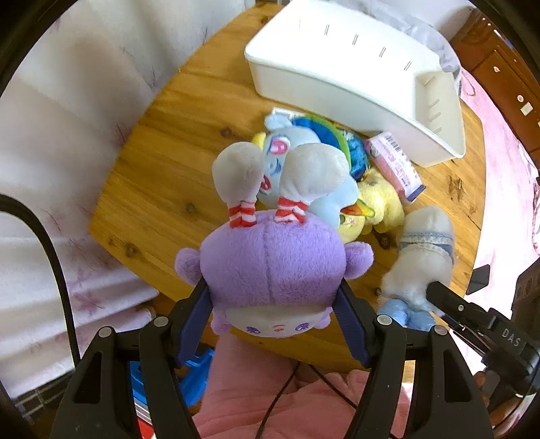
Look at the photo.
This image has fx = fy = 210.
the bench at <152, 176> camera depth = 30.3 cm.
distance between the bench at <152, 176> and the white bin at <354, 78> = 36.8 cm.
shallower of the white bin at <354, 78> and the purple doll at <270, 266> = The purple doll.
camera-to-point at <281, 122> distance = 20.5 cm.
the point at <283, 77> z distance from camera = 21.1 cm.
